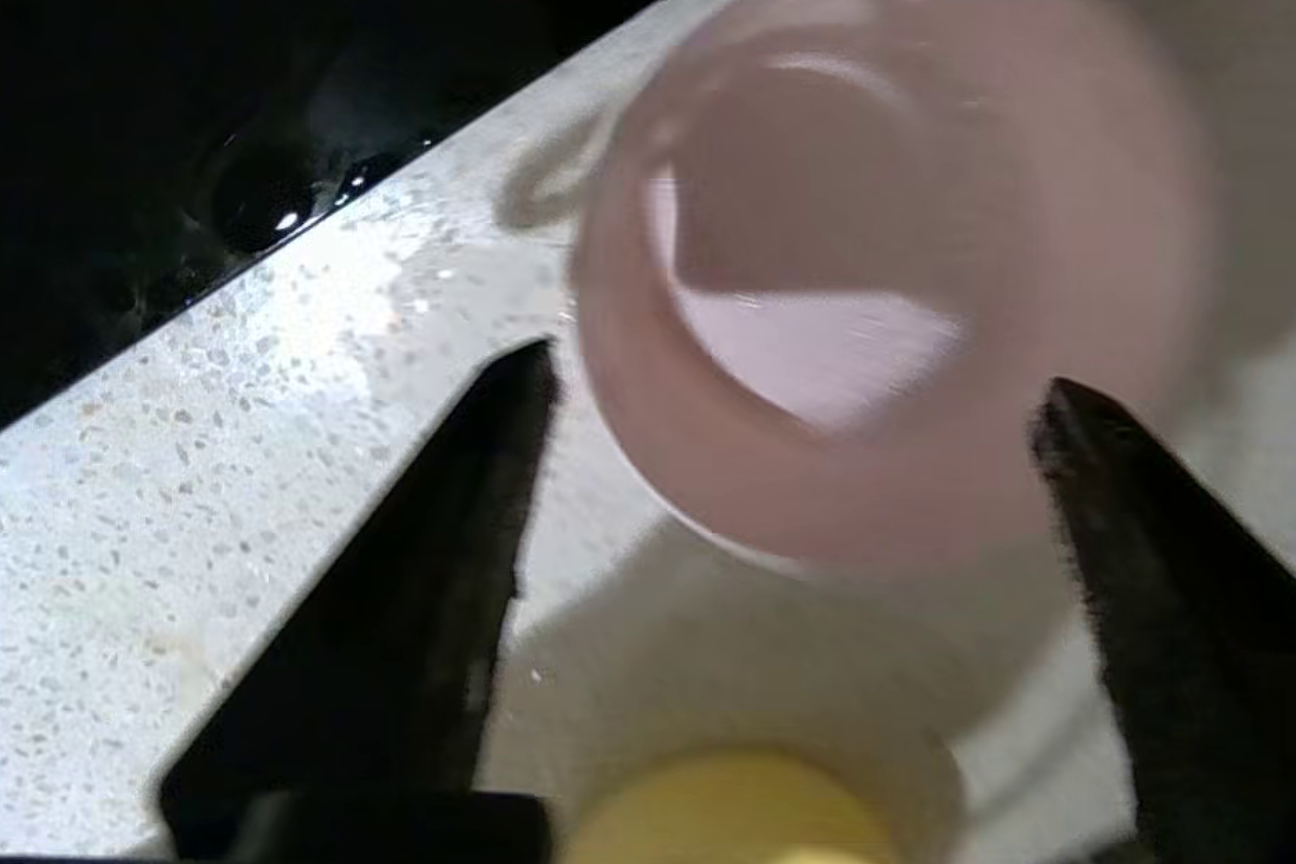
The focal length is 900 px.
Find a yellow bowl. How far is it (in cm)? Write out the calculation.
Pixel: (726, 821)
Edges: (586, 811), (885, 820)
Size in pixels = sqrt((885 - 586)**2 + (820 - 811)**2) = 299 px
Physical size ~ 9.2 cm
Depth = focal length * physical size / size in pixels = 900 * 9.2 / 299 = 27.7 cm
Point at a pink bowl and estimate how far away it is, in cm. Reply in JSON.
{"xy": [893, 247], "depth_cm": 21.3}
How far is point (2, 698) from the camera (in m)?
0.23
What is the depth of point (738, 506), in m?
0.21
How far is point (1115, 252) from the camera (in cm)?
21.0
